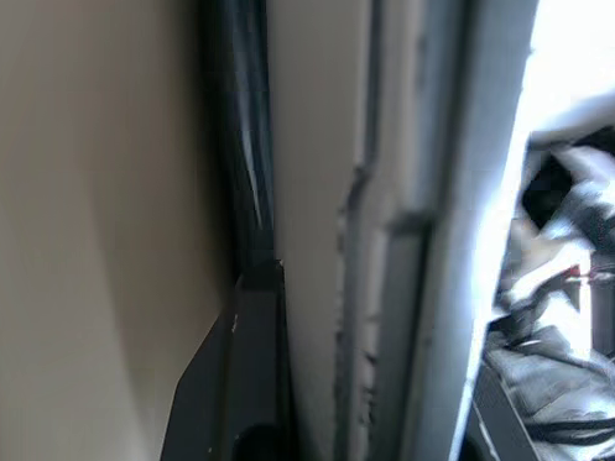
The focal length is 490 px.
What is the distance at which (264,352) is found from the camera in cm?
6.5

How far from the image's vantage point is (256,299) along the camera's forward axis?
0.232ft

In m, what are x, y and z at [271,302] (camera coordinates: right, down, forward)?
(-0.005, 0.010, 0.070)

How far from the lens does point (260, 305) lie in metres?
0.070

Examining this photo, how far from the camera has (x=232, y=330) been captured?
0.067 m

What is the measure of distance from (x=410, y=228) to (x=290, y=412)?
2.9cm

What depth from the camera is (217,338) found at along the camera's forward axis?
0.066 metres

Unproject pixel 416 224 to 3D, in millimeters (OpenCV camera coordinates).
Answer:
(11, -1, 52)

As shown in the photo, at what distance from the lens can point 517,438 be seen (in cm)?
6.5

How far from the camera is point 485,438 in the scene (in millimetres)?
63

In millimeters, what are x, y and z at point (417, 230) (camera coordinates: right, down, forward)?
(11, 0, 52)

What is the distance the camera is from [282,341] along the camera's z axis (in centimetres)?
6.6

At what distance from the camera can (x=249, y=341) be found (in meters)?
0.066
